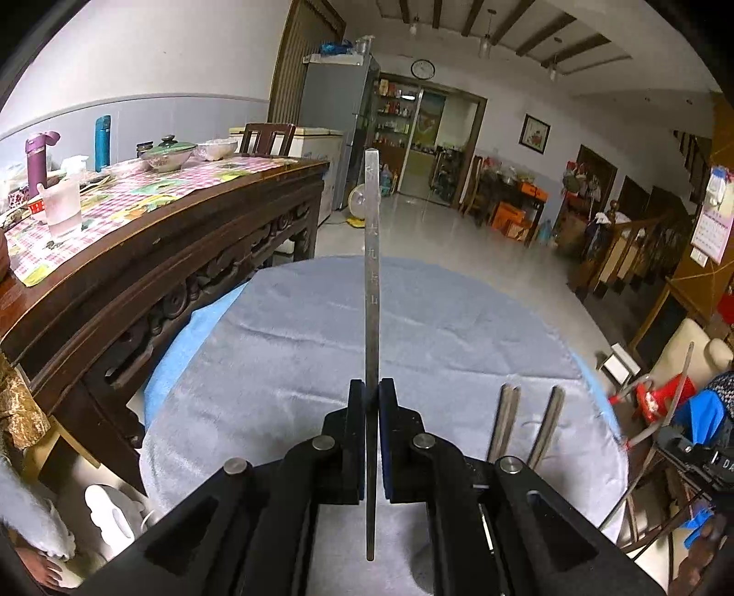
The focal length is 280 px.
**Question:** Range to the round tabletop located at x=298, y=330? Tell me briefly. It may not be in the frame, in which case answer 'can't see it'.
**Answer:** The round tabletop located at x=298, y=330 sits about 0.468 m away.

